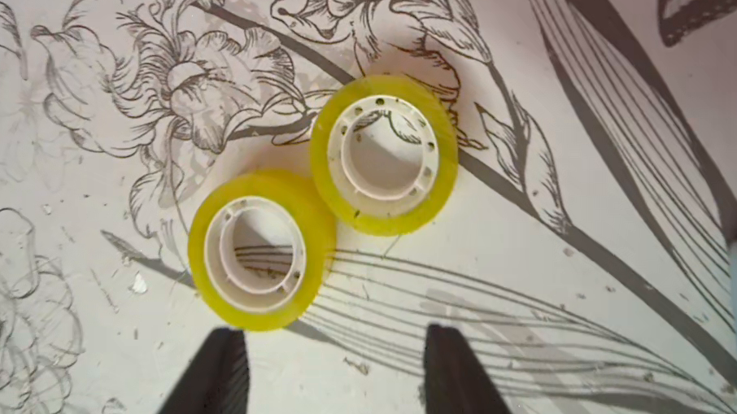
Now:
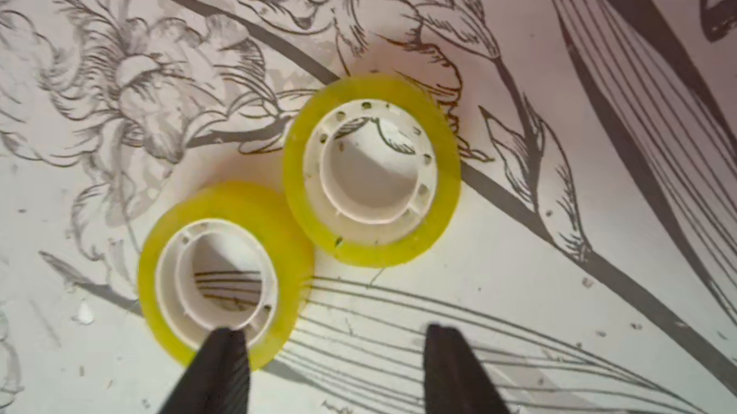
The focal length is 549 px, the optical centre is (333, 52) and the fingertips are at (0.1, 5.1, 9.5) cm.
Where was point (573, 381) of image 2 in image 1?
[557, 338]
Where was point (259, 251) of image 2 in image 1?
[291, 224]
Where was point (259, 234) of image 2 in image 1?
[289, 209]
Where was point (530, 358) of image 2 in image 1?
[521, 318]
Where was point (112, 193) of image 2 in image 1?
[164, 179]
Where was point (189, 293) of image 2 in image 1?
[231, 263]
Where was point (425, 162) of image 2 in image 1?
[429, 149]
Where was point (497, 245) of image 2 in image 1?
[491, 220]
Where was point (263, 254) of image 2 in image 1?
[294, 226]
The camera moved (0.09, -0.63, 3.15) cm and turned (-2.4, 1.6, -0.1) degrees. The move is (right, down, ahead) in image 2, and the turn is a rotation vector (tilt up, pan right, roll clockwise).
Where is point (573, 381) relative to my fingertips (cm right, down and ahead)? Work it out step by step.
Match in image 1: (557, 338)
Lens distortion: small
Without the rotation = (557, 338) rotated by (2.4, -1.6, 0.1) degrees = (535, 307)
Disparity in y = 307 - 381 = -74 px
Pixels from centre = 307 - 52 = 255 px
Depth = (focal length * move down - pixels from centre * move ahead) / disparity = (549 * (-0.63) - 255 * 3.15) / (-74) = (-345.87 - 803.25) / (-74) = -1149.12 / (-74) = 15.5 cm
Right of the camera ≈ 6.8 cm
Down from the camera ≈ 8.7 cm
From the fingertips = (right, down, depth) - fingertips = (6.8, 8.7, 15.5) - (0.1, 5.1, 9.5) = (6.7, 3.6, 6.0) cm
Is that point where the fingertips would close? no
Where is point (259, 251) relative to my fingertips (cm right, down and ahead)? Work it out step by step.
Match in image 1: (291, 224)
Lens distortion: small
Without the rotation = (291, 224) rotated by (2.4, -1.6, 0.1) degrees = (276, 199)
Disparity in y = 199 - 251 = -52 px
Pixels from centre = 199 - 52 = 147 px
Depth = (focal length * move down - pixels from centre * move ahead) / disparity = (549 * (-0.63) - 147 * 3.15) / (-52) = (-345.87 - 463.05) / (-52) = -808.92 / (-52) = 15.6 cm
Right of the camera ≈ -2.1 cm
Down from the camera ≈ 5.3 cm
From the fingertips = (right, down, depth) - fingertips = (-2.1, 5.3, 15.6) - (0.1, 5.1, 9.5) = (-2.2, 0.2, 6.1) cm
Is that point where the fingertips would close? no
